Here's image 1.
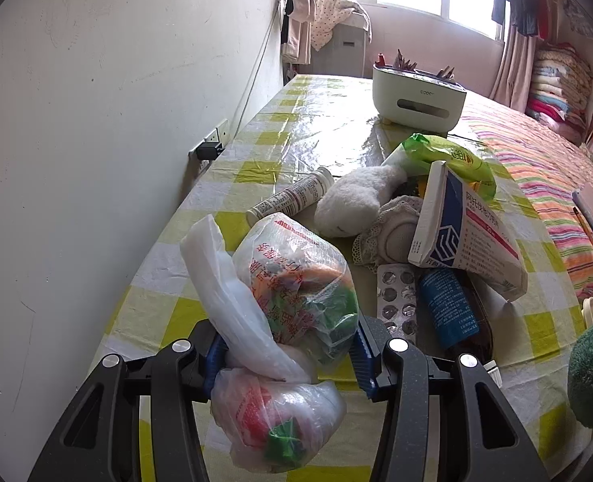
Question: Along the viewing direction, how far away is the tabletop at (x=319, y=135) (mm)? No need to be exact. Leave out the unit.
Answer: 408

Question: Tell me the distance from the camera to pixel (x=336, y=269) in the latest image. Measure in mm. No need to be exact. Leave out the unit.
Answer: 101

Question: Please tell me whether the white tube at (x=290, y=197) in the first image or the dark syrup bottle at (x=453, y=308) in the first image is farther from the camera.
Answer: white tube

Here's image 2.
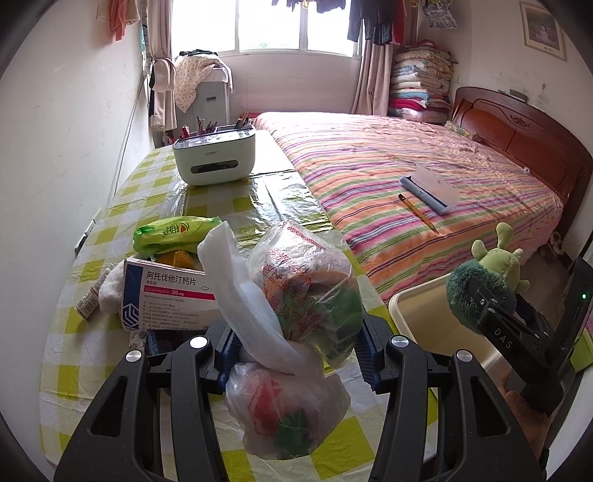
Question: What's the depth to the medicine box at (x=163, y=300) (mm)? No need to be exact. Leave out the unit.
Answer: 200

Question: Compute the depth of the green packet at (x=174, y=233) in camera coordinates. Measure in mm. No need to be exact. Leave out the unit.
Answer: 257

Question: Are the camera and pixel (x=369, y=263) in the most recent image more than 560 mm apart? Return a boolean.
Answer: False

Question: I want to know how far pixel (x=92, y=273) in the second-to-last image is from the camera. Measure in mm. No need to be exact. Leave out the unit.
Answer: 331

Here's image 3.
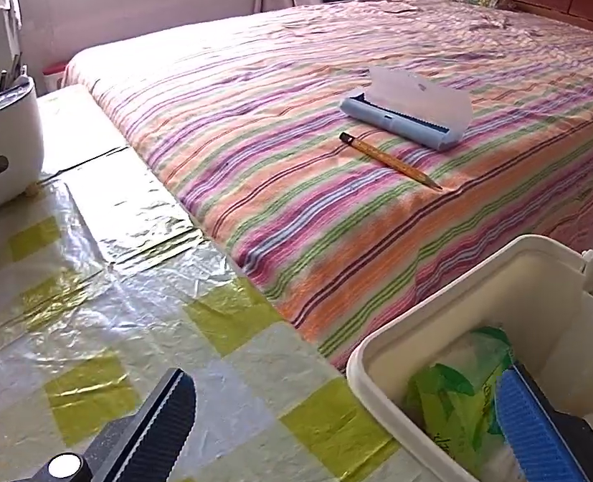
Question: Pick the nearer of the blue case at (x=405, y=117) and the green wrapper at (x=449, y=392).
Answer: green wrapper

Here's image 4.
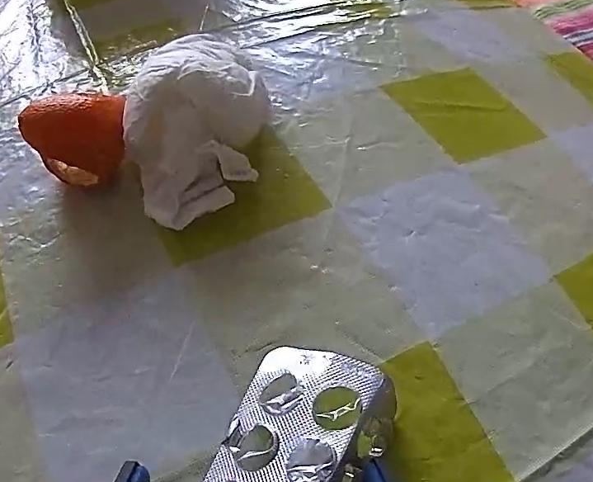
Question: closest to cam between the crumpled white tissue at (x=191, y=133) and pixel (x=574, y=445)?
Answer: pixel (x=574, y=445)

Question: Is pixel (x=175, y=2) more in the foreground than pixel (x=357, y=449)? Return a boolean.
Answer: False

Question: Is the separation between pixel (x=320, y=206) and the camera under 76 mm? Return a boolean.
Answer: False

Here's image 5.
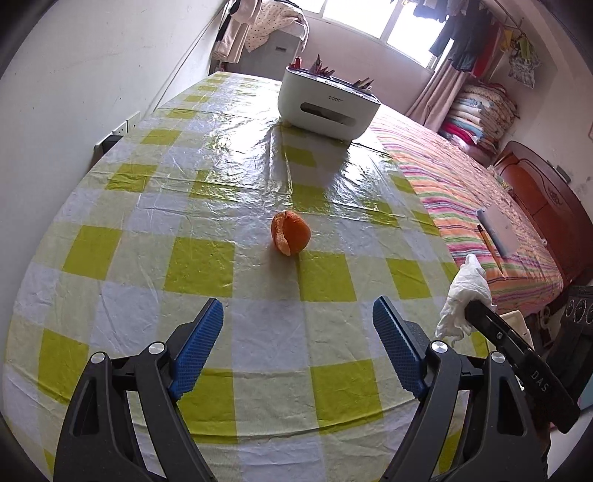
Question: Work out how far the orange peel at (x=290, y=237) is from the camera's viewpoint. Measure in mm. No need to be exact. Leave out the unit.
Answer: 196

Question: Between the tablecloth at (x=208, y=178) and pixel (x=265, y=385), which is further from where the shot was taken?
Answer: tablecloth at (x=208, y=178)

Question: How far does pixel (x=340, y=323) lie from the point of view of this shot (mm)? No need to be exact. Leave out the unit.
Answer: 186

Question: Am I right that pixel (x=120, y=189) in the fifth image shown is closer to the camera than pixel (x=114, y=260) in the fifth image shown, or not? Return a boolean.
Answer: False

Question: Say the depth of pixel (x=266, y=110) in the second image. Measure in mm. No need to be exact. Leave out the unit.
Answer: 2329

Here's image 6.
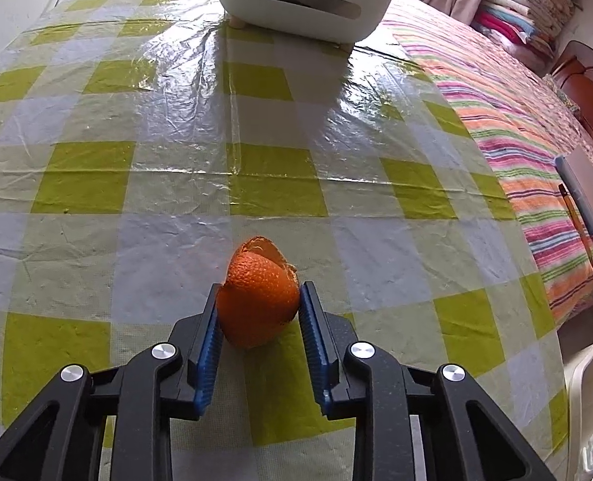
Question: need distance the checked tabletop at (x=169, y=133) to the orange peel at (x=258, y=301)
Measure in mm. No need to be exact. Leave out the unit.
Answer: 131

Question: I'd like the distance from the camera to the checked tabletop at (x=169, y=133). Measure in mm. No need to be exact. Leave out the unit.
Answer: 172

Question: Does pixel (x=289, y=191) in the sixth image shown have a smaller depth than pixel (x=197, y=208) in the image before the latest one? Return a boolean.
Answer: True

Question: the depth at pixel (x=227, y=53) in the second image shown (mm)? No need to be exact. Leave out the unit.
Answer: 1762

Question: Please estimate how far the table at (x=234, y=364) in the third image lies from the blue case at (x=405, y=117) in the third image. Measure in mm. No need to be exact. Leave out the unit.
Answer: 372

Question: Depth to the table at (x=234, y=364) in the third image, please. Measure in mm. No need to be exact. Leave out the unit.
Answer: 256

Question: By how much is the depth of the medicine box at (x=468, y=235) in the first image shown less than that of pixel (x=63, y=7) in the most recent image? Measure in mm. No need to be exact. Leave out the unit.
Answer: 90

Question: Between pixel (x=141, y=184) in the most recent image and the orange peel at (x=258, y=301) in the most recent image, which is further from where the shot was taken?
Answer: pixel (x=141, y=184) in the most recent image

